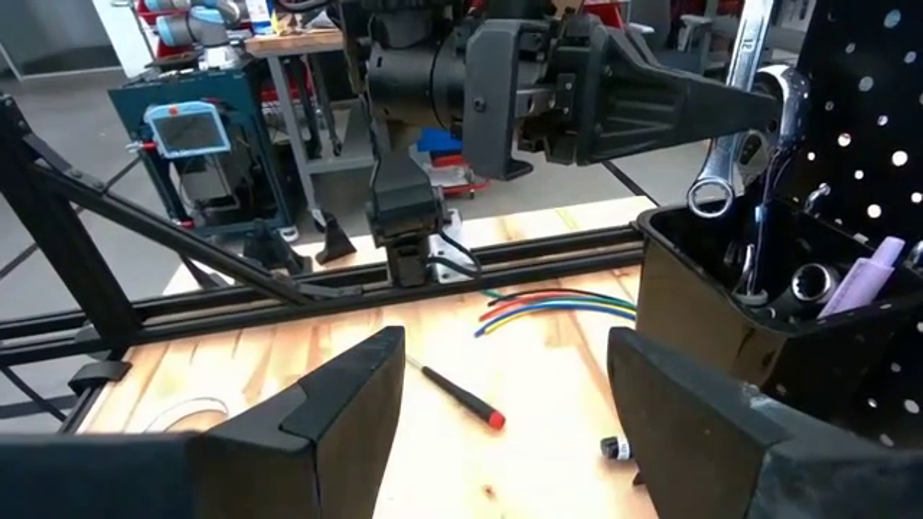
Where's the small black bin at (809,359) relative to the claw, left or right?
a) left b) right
b
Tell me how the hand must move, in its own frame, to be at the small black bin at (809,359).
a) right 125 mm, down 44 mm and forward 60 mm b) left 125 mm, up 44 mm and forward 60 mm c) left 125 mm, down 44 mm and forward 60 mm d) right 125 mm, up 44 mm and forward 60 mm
a
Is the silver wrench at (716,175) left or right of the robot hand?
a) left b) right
b
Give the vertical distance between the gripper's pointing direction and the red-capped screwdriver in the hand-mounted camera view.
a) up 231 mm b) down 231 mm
b
